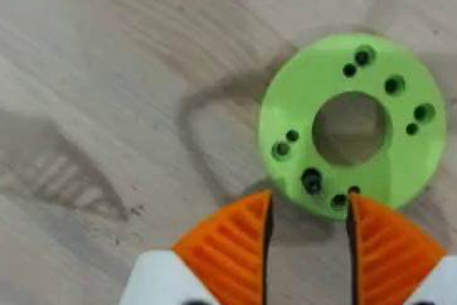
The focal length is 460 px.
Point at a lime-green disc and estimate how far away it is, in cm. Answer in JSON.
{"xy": [355, 62], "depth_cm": 21.1}
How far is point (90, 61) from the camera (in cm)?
23.2
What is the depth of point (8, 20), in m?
0.229
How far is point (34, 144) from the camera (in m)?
0.241
